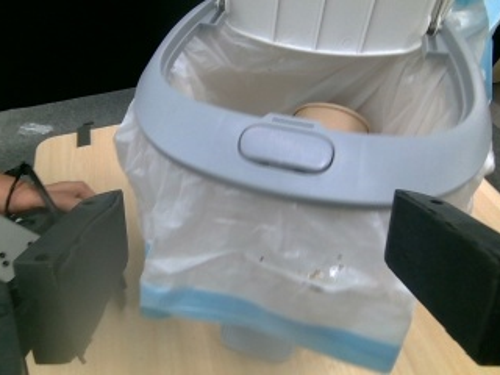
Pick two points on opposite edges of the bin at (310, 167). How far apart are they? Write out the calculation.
Actual size ~ 17.3 cm
Edges: (131, 183), (475, 187)
Size in the image = sqrt((475 - 131)**2 + (187 - 183)**2) = 344 px
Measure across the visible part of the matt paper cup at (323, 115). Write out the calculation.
Actual size ~ 6.1 cm
Edges: (298, 111), (367, 122)
Size in the image = sqrt((367 - 298)**2 + (122 - 111)**2) = 70 px
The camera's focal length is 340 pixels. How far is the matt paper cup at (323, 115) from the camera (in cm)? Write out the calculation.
Distance from the camera = focal length * actual size / size in the image = 340 * 6.1 / 70 = 29.6 cm
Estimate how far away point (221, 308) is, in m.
0.196
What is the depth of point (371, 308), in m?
0.151
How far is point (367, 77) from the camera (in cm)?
27.5
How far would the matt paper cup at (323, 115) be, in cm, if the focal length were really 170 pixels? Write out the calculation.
Distance from the camera = focal length * actual size / size in the image = 170 * 6.1 / 70 = 14.8 cm
